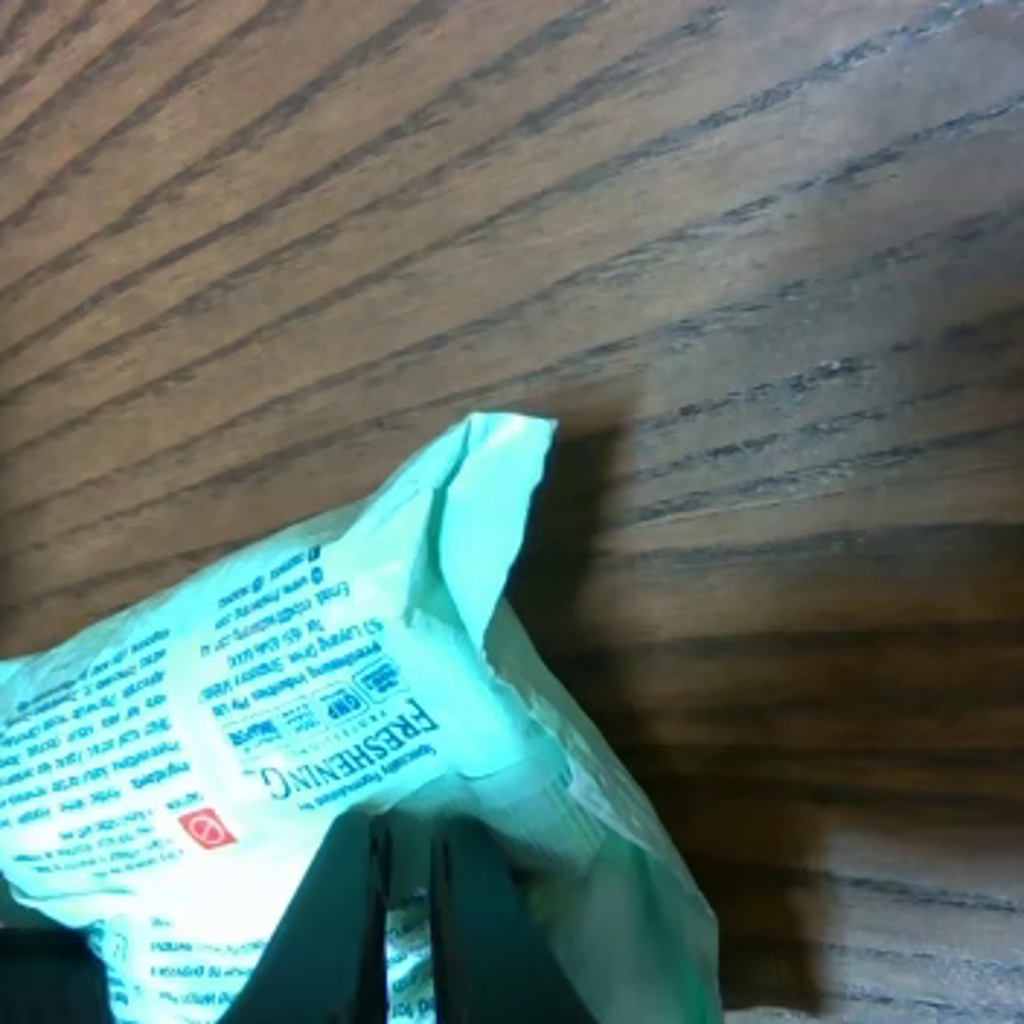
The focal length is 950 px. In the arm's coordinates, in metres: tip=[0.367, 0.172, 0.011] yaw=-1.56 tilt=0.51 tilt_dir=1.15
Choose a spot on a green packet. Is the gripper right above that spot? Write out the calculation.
Green packet: pixel (135, 766)
Spot straight below the gripper: (437, 865)
Error right in the picture: about -0.034 m
Error up in the picture: about 0.005 m
Picture right, in the arm's axes = (cos(yaw), sin(yaw)) = (cos(-1.56), sin(-1.56)) = (0.011, -1.000)
Picture up, in the arm's axes = (-sin(yaw), cos(yaw)) = (1.000, 0.011)
Move = error right * picture right + error up * picture up = -0.034 * (0.011, -1.000) + 0.005 * (1.000, 0.011) = (0.005, 0.034) m
Target = tip + move = (0.367, 0.172) + (0.005, 0.034) = (0.372, 0.206) m
Length of the move = sqrt(0.005^2 + 0.034^2) = 0.034 m
Lined up (within 0.02 m)? 0.034 >= 0.02, so no
